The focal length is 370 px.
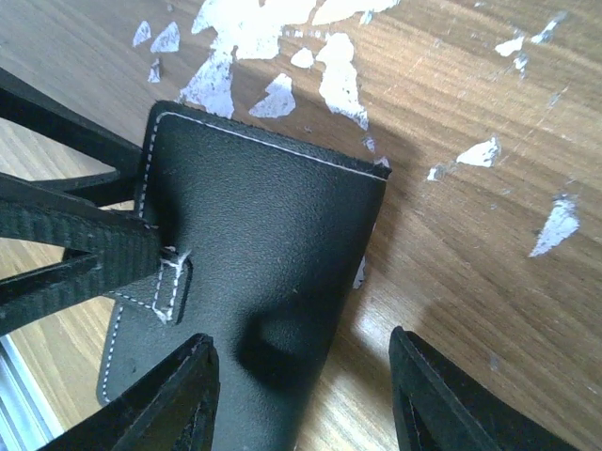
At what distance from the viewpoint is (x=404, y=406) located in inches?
3.23

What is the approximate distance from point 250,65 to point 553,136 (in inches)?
3.70

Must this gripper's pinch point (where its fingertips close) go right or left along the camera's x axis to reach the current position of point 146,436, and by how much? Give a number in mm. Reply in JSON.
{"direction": "left", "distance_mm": 23}

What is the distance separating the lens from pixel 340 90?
0.110m

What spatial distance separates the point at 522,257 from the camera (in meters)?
0.087

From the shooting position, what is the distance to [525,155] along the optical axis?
8.6 cm

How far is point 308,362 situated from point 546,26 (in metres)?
0.104

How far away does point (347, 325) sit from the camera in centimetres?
11.0

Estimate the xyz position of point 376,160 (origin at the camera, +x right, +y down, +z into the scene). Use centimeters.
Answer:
(2.1, -1.9, 10.5)

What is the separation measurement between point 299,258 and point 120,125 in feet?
0.381

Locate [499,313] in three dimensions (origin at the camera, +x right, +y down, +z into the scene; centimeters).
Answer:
(4.8, 2.1, 9.0)

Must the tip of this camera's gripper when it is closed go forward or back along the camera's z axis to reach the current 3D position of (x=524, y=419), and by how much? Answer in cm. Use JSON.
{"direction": "back", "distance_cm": 4.0}

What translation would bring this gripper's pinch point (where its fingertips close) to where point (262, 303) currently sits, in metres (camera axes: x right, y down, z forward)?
(-0.012, -0.011, 0.010)

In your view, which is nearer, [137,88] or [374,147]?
[374,147]

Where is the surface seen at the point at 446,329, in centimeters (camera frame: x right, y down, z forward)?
(3.8, 2.7, 9.6)

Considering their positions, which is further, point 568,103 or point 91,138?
point 91,138

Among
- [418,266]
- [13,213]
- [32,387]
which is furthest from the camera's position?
[32,387]

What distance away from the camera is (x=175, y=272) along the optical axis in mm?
110

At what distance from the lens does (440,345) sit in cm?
9.7

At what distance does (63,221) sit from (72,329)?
0.430 feet

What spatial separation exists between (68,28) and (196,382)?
199 mm

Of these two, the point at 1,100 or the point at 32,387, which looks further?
the point at 32,387

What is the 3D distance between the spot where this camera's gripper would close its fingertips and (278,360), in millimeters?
15

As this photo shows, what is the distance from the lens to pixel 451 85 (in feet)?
0.310

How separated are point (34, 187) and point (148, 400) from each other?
0.058m

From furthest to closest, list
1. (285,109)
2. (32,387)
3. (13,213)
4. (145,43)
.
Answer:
(32,387), (145,43), (285,109), (13,213)

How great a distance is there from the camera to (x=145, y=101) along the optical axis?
0.511 ft
